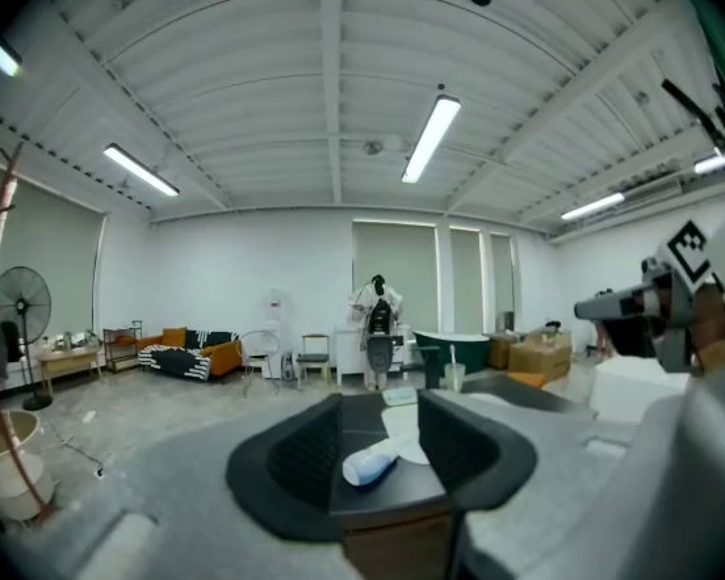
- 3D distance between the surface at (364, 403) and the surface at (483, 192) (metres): 3.44
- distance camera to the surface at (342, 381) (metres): 2.51
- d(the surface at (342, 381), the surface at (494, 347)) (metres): 2.32
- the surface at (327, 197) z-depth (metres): 2.92
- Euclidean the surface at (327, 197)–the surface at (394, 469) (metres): 3.22
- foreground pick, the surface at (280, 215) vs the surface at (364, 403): surface at (364, 403)
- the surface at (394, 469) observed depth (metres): 0.31
